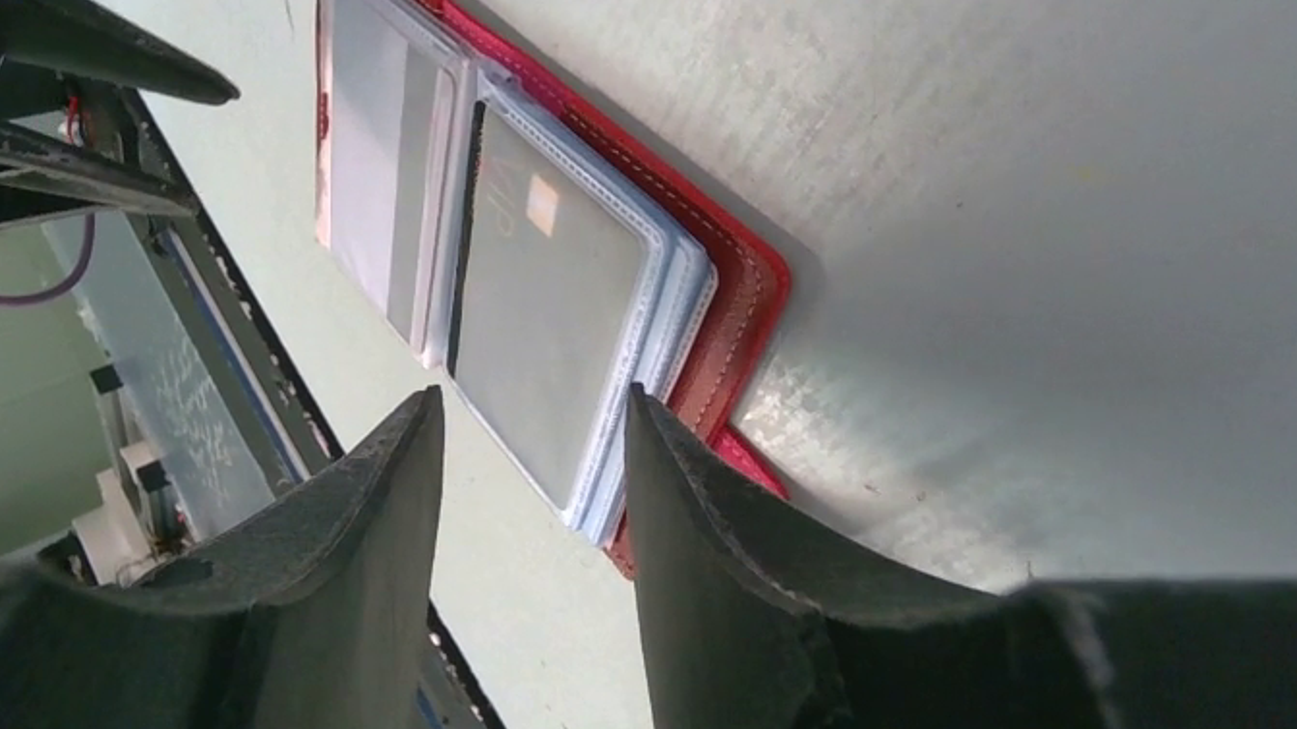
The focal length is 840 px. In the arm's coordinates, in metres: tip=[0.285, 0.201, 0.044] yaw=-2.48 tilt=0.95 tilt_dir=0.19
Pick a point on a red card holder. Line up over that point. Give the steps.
Red card holder: pixel (752, 273)
Where the gripper would land: (627, 362)
Error right in the image ≈ 0.020 m
Error up in the image ≈ 0.025 m
Image right, in the arm's axes = (cos(yaw), sin(yaw)) = (cos(-2.48), sin(-2.48)) = (-0.789, -0.614)
Image up, in the arm's axes = (-sin(yaw), cos(yaw)) = (0.614, -0.789)
Move = error right × image right + error up × image up = 0.020 × (-0.789, -0.614) + 0.025 × (0.614, -0.789) = (0.000, -0.032) m
Target = tip + move = (0.285, 0.201) + (0.000, -0.032) = (0.285, 0.169) m
Length of the move = √(0.000² + (-0.032)²) = 0.032 m
Lined up to begin with (within 0.02 m)? 0.032 ≥ 0.02, so no
